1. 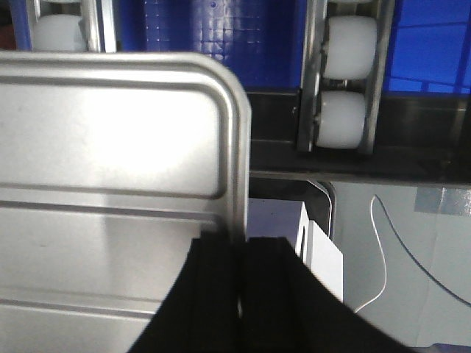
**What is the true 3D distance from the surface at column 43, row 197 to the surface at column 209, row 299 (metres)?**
Around 0.087 metres.

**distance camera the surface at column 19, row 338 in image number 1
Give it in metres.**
Around 0.164 metres.

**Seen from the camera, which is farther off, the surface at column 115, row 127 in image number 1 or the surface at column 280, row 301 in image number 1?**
The surface at column 115, row 127 in image number 1.

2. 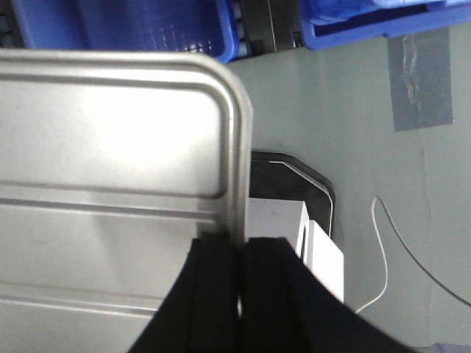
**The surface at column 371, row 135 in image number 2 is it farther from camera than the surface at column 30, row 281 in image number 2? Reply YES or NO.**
YES.

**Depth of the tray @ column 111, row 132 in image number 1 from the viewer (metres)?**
Around 0.113 metres.

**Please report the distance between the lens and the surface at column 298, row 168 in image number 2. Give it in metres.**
Around 1.090 metres.

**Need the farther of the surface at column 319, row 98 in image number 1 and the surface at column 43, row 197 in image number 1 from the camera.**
The surface at column 319, row 98 in image number 1.

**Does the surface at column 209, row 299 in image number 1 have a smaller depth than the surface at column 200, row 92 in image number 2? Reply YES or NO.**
YES.

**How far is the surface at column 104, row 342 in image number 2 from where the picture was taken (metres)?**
Around 0.156 metres.

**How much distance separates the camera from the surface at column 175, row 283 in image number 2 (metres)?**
Around 0.092 metres.

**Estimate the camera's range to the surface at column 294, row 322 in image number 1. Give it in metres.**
Around 0.078 metres.

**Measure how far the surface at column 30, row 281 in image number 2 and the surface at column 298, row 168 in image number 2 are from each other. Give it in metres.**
Around 0.988 metres.

